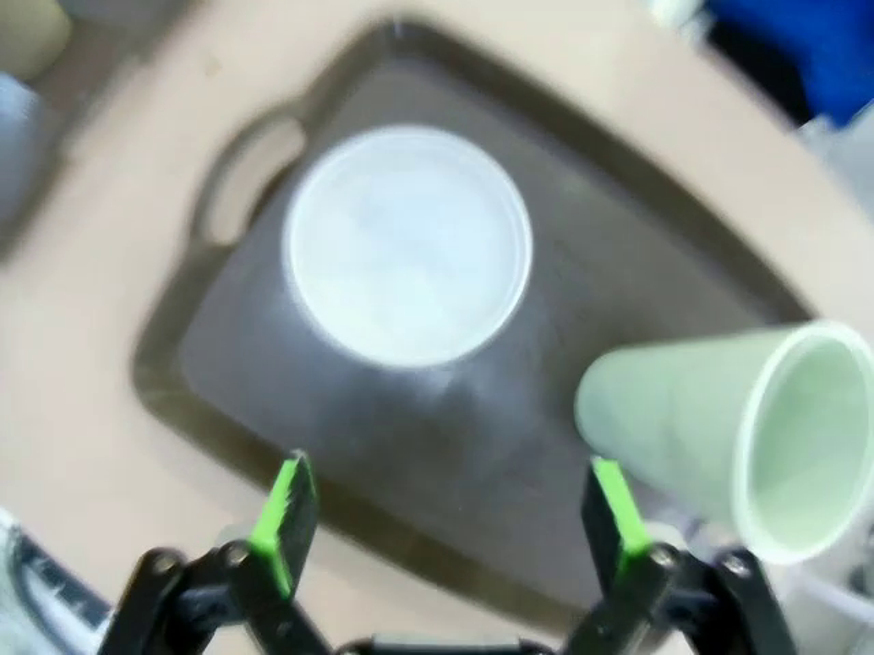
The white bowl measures 11.7 centimeters across.
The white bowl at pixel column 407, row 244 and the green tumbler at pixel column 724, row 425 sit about 17.3 centimeters from each other.
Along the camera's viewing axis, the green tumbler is 14.2 centimeters out.
